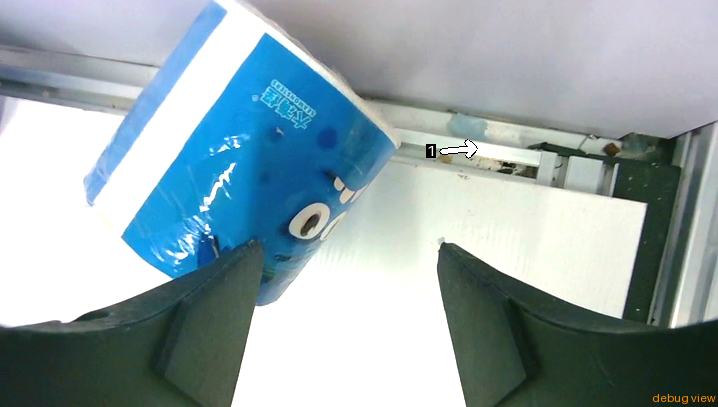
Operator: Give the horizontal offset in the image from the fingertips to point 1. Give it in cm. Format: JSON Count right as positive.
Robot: {"right_cm": 8.3}
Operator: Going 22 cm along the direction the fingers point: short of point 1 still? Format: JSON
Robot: {"result": false}
